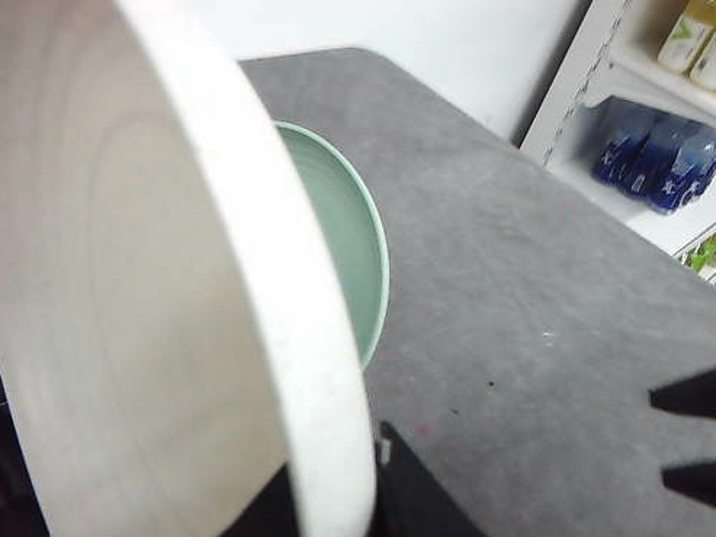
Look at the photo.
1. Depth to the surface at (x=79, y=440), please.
218 mm.
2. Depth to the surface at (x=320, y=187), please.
421 mm.
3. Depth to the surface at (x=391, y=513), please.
94 mm.
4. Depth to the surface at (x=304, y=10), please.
893 mm.
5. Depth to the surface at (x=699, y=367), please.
666 mm.
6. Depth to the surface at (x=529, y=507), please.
480 mm.
